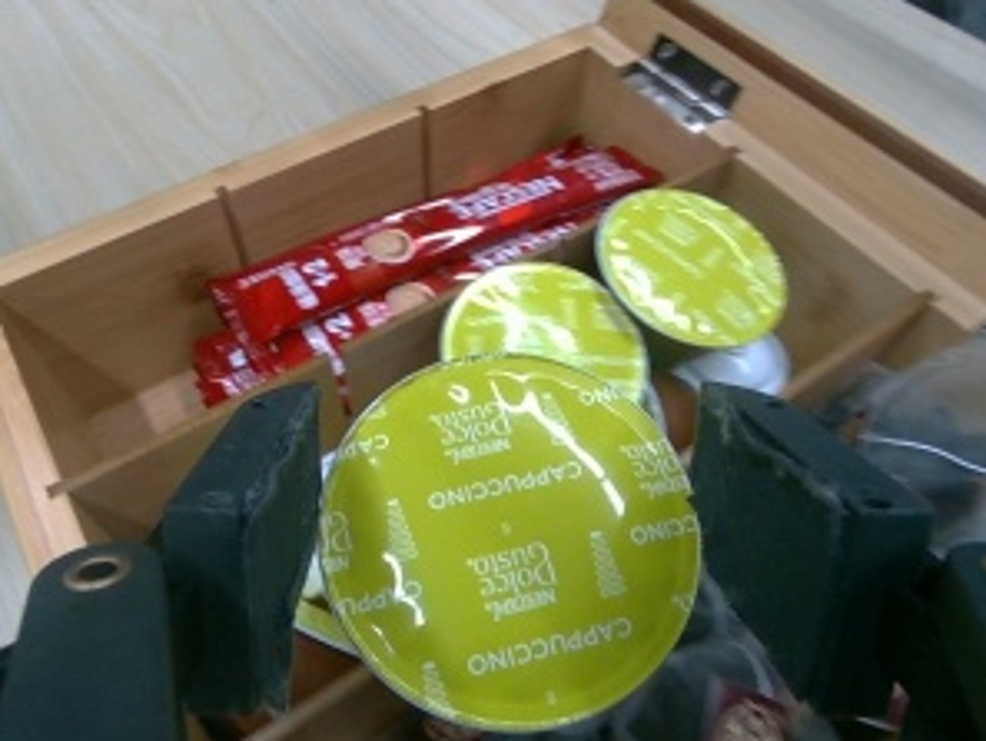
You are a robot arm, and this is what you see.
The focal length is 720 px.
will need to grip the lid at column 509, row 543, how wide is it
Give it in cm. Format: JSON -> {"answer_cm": 4.3}
